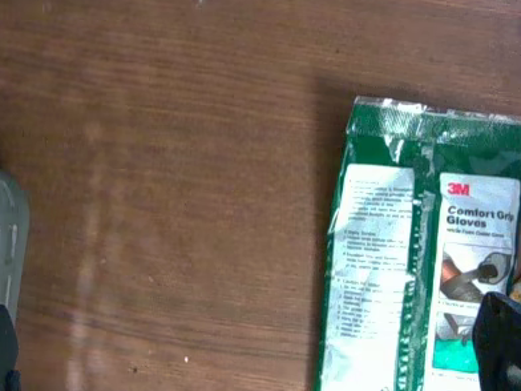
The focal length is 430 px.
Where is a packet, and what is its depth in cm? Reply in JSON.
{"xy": [427, 206], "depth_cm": 29.3}
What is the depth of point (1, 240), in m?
0.24
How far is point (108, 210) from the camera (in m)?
0.31
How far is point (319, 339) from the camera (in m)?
0.30
